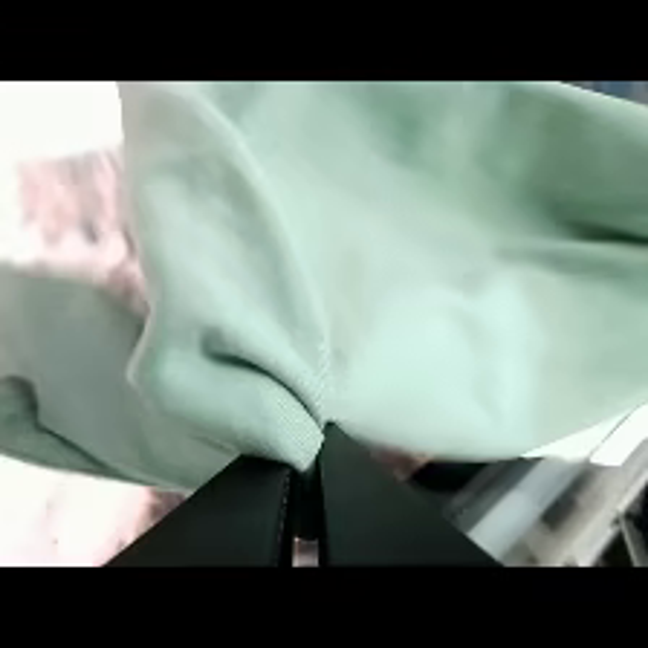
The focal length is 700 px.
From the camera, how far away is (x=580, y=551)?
68.2 centimetres

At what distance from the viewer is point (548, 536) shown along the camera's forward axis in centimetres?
67.3

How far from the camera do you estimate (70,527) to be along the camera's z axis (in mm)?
411

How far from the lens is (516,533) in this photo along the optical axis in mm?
643

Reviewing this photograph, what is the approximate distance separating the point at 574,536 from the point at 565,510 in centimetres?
2.7

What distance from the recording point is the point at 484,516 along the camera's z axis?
0.620 meters

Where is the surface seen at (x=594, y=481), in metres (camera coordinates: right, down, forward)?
(0.304, 0.153, 0.720)

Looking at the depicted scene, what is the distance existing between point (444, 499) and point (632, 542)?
0.266m

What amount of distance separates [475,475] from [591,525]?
0.174 meters

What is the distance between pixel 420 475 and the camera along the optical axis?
1.907ft

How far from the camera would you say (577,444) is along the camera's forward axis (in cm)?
70.4

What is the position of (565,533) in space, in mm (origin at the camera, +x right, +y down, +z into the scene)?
(261, 197, 687)

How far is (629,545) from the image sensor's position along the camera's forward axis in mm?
721

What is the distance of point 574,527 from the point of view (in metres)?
0.695

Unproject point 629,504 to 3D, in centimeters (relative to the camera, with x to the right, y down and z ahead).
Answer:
(34.2, 17.8, 72.5)
